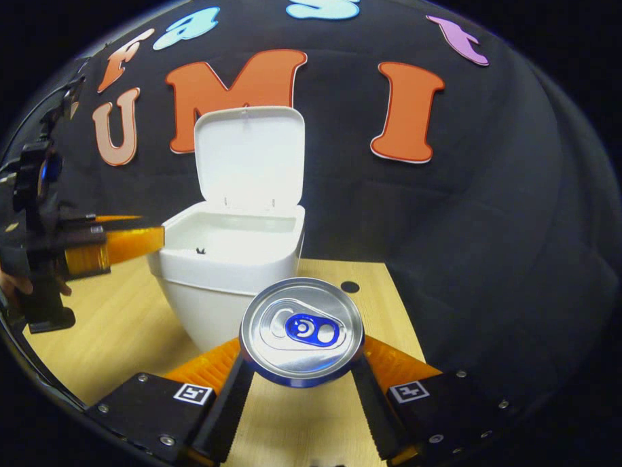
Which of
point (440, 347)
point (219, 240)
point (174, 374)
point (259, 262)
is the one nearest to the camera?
point (174, 374)

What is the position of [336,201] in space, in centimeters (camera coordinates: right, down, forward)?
(6.2, -8.8, 52.2)

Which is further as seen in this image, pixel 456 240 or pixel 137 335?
pixel 456 240

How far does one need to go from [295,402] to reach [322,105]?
60.7 centimetres

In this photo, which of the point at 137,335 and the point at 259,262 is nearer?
the point at 259,262

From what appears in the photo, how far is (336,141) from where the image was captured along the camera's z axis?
429 mm

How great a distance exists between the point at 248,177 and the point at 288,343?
304 millimetres

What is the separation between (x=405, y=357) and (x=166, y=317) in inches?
18.81

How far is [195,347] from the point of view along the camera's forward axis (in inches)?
12.15

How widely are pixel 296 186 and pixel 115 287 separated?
63.1 centimetres

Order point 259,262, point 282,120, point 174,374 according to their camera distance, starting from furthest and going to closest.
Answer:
point 282,120, point 259,262, point 174,374

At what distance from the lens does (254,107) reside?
267 mm

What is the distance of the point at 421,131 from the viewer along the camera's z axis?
1.262ft

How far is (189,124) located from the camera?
402 mm

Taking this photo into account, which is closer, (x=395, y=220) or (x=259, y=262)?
(x=259, y=262)

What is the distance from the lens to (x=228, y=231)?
381mm

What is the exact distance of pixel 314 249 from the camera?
0.622m

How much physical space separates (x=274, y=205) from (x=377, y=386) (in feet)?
1.063

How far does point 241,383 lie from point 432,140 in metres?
0.542

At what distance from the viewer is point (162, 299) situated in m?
0.422

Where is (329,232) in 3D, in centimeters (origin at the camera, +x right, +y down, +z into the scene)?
(5.0, -0.4, 58.1)

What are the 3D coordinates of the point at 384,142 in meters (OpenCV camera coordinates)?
(0.162, -0.225, 0.416)

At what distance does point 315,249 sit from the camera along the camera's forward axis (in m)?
0.624
